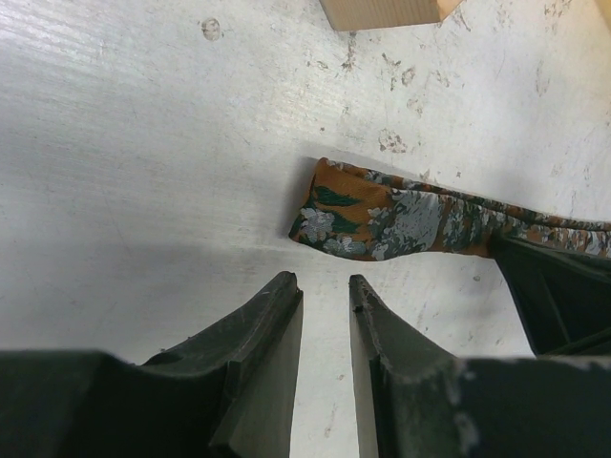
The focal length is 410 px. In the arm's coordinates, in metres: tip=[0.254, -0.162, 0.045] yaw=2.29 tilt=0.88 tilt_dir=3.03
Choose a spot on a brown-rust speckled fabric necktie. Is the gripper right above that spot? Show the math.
Brown-rust speckled fabric necktie: pixel (376, 217)
Spot straight below the gripper: (267, 252)
Gap right in the image ≈ 0.042 m
Gap up in the image ≈ 0.013 m
Image right, in the arm's axes = (cos(yaw), sin(yaw)) = (cos(2.29), sin(2.29)) = (-0.659, 0.752)
Image up, in the arm's axes = (-sin(yaw), cos(yaw)) = (-0.752, -0.659)
Move = gap right · image right + gap up · image up = 0.042 · (-0.659, 0.752) + 0.013 · (-0.752, -0.659) = (-0.037, 0.023) m
Target = tip + move = (0.254, -0.162) + (-0.037, 0.023) = (0.217, -0.139) m
Distance to move = √((-0.037)² + 0.023²) = 0.044 m
Lined up (within 0.02 m)? 0.044 ≥ 0.02, so no
